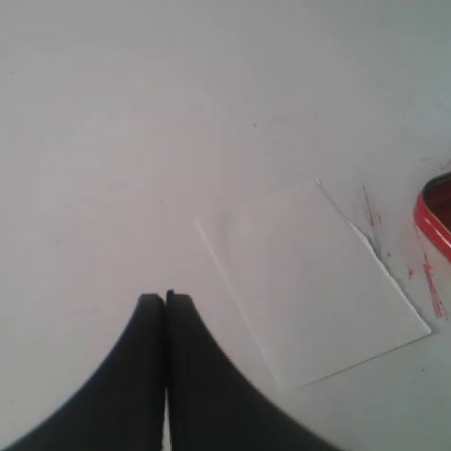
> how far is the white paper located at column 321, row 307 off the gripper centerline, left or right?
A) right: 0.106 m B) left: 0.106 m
A
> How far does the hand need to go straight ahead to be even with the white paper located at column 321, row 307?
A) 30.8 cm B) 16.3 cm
B
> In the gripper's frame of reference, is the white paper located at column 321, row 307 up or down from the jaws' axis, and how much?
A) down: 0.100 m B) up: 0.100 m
A
